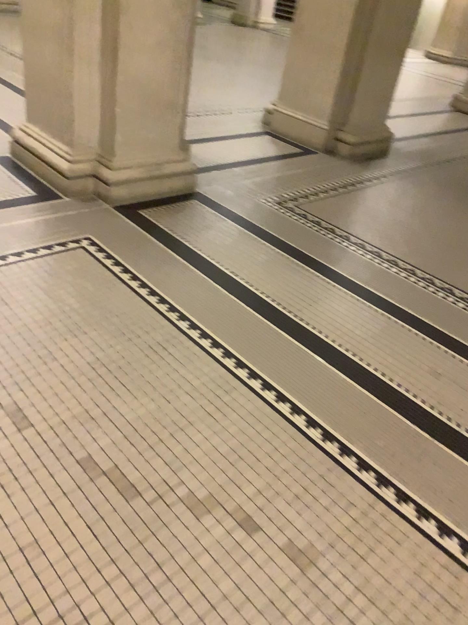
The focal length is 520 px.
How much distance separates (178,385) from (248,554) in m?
0.72

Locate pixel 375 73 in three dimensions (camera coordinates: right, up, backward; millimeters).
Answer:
(1298, 2118, -4727)

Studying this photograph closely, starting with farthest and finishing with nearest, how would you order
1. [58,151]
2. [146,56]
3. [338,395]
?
1. [58,151]
2. [146,56]
3. [338,395]

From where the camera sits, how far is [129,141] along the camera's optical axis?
10.7 feet

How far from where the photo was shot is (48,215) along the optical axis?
308 cm

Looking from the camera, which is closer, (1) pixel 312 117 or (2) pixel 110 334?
(2) pixel 110 334

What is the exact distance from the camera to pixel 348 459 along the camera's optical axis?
1850 mm

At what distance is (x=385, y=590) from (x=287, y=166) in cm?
370

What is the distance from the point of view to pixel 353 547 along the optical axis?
5.15 ft

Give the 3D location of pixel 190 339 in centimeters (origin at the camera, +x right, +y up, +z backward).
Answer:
(-19, -15, -229)

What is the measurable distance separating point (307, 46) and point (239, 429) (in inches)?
163

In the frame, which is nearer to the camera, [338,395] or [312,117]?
[338,395]

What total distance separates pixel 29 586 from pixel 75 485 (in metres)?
0.31

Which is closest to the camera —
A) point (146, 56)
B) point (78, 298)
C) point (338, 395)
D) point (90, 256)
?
point (338, 395)

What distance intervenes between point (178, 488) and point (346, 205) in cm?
290

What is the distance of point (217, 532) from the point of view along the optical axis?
1537 millimetres

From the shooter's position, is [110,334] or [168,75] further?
[168,75]

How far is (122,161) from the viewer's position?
329cm

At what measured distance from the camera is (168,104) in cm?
335

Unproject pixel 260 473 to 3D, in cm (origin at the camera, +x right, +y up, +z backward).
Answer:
(9, -56, -174)

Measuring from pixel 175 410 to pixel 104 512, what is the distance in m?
0.48

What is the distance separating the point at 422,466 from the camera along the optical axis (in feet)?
6.14

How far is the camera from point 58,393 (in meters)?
1.89
